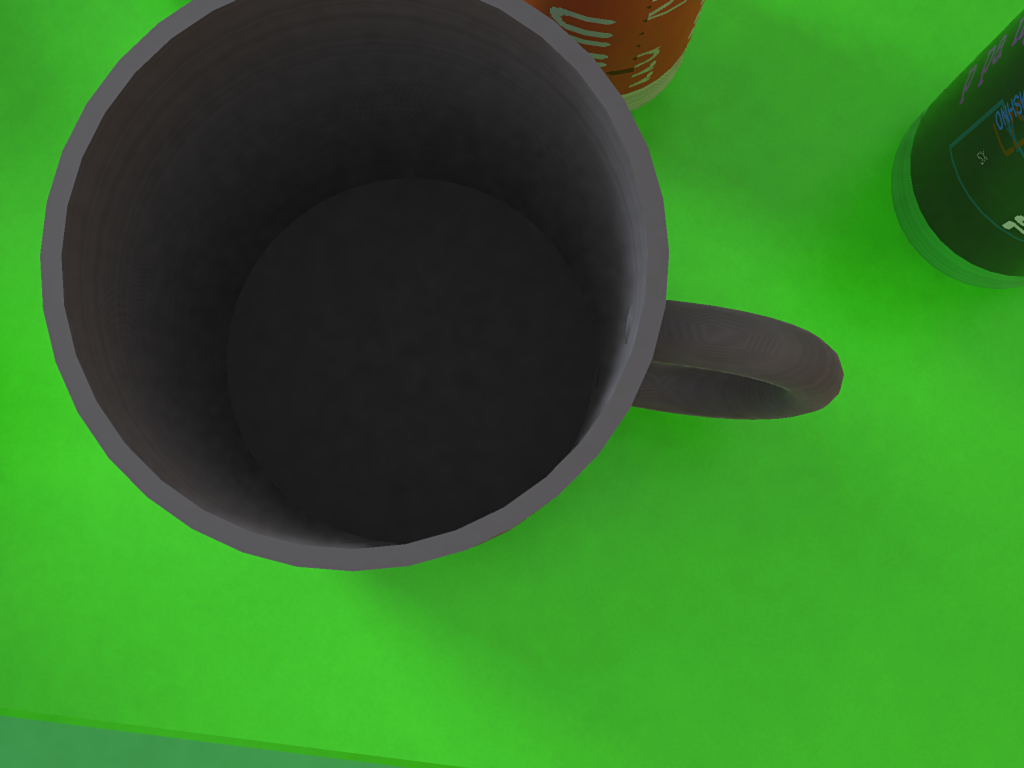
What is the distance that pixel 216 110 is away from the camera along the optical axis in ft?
0.721

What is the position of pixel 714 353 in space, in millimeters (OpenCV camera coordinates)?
(31, -5, 200)

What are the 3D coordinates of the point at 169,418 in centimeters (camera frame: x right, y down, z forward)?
(-5.8, 0.6, 22.5)

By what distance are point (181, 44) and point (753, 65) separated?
6.17 inches

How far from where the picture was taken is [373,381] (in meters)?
0.294

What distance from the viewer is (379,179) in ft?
0.977

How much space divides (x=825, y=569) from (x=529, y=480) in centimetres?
6.9

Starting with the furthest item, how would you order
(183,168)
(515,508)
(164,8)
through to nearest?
(164,8)
(183,168)
(515,508)

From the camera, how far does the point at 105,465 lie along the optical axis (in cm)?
29.6

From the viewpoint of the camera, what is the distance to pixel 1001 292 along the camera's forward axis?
301 mm

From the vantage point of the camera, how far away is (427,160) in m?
0.284

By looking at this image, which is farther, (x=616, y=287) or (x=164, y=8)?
(x=164, y=8)

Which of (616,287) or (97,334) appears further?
(616,287)

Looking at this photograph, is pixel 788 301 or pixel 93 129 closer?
pixel 93 129

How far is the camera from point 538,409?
0.962 ft

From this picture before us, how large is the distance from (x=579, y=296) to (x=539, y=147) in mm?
62

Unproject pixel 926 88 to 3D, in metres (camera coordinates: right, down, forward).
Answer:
(0.096, -0.069, 0.306)

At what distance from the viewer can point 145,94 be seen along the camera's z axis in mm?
195

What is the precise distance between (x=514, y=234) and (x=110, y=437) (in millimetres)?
135

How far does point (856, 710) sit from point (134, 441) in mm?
177

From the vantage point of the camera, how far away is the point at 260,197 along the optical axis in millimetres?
269

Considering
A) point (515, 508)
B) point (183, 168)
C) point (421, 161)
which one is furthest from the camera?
point (421, 161)

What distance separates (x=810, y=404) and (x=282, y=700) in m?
0.138
